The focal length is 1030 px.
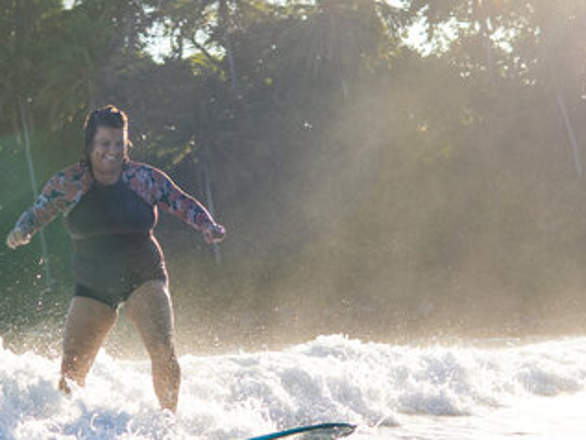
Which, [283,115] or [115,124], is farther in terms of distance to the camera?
[283,115]

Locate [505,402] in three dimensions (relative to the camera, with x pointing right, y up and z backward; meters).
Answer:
(2.18, -1.90, -11.13)

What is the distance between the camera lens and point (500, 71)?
144 feet

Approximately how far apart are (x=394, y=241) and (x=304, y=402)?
99.8ft

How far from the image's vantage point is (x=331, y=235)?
39523 mm

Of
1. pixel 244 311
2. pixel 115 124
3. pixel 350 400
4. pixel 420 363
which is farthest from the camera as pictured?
pixel 244 311

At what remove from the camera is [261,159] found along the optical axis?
40.0 meters

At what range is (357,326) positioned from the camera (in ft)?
111

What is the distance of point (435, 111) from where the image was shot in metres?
42.9

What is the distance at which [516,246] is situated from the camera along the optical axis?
1527 inches

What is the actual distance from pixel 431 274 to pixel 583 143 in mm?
8737

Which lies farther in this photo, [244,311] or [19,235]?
[244,311]

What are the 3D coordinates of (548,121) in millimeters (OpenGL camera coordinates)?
(9872, 3872, -42513)

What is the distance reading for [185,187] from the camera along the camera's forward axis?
129 feet

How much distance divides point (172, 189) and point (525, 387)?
6.68m

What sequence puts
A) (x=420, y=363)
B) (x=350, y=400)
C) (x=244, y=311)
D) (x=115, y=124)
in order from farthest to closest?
(x=244, y=311)
(x=420, y=363)
(x=350, y=400)
(x=115, y=124)

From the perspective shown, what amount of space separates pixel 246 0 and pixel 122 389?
34.3 meters

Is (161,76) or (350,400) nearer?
(350,400)

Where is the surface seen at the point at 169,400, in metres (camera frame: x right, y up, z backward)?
(-0.79, -1.15, -6.48)

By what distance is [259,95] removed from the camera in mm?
40544

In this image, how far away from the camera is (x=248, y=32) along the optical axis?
135 ft

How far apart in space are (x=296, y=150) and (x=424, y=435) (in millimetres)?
32452

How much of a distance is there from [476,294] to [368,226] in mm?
5175
